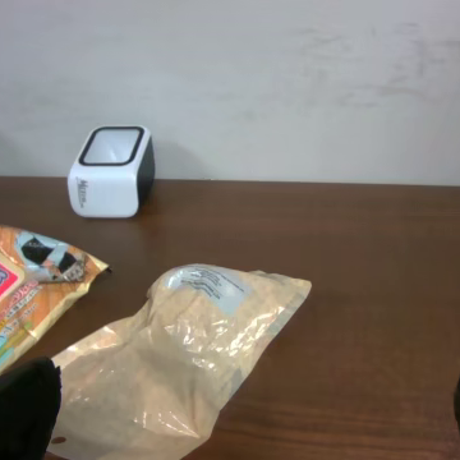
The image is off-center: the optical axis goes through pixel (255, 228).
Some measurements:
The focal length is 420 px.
Where in 3D space is the white packet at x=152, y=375, relative to the camera? Use the camera axes x right, y up, z forward and give the answer in millimetres. (-71, -101, 284)
